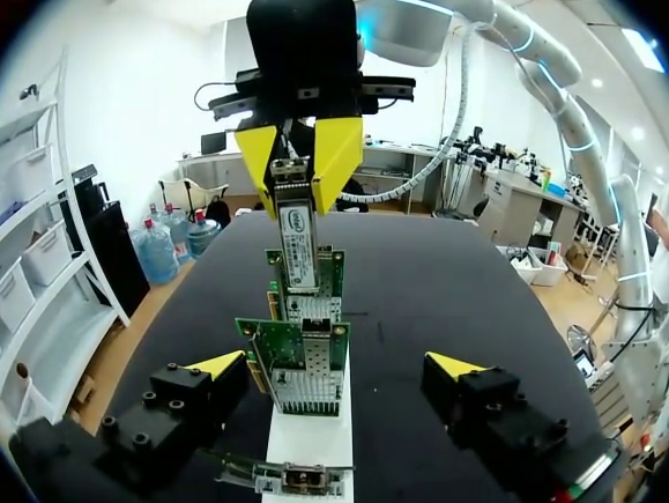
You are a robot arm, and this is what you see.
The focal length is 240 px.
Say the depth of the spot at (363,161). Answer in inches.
Its depth is about 104.4 inches.
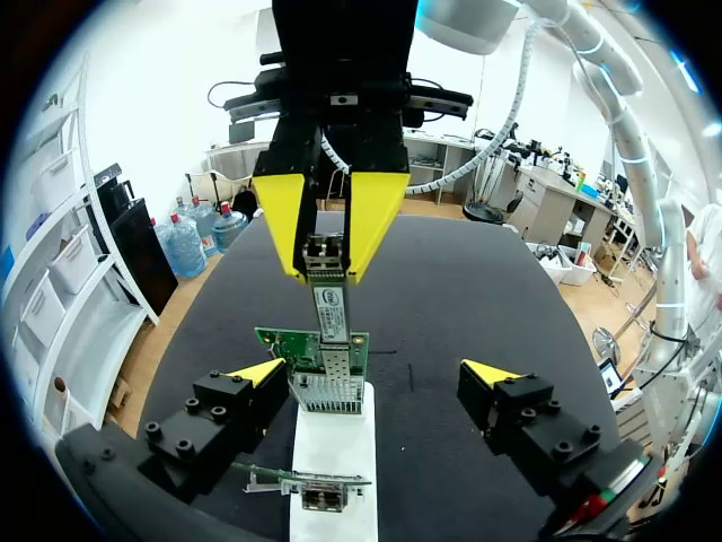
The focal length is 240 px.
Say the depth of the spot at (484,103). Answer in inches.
Its depth is about 78.4 inches.
